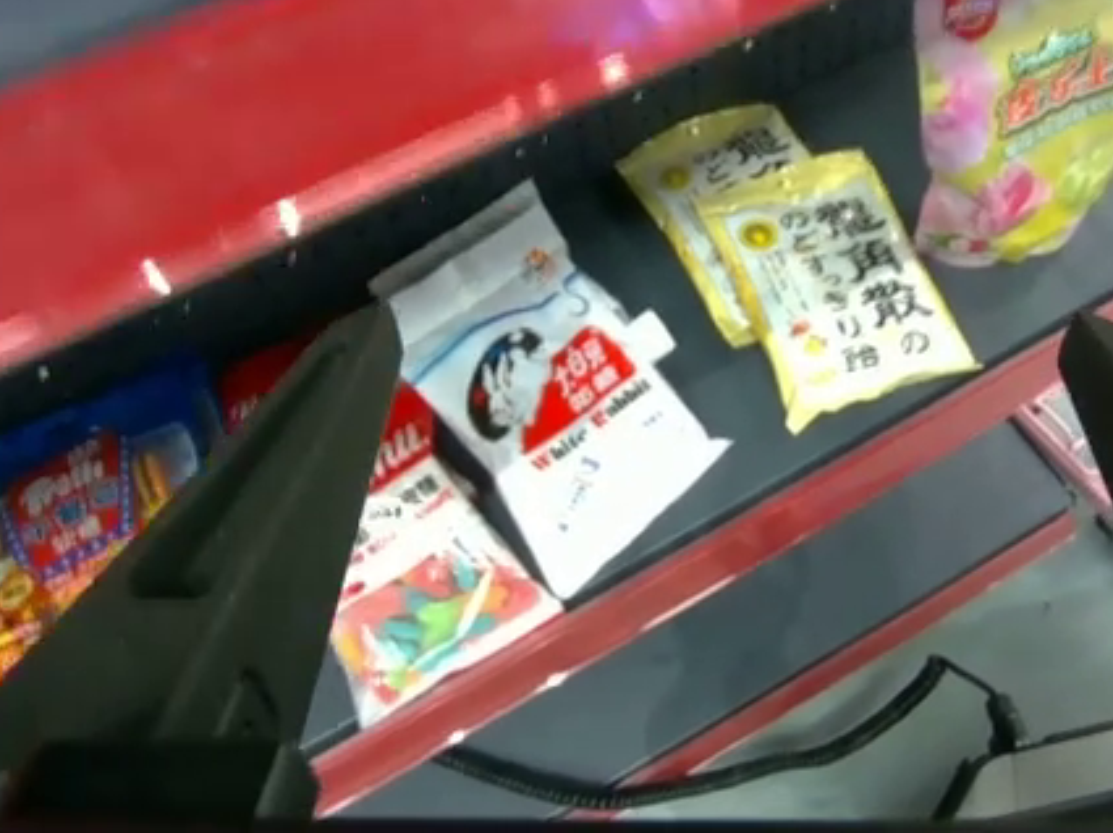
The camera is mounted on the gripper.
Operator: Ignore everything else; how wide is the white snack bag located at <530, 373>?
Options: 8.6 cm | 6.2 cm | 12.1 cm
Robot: 12.1 cm
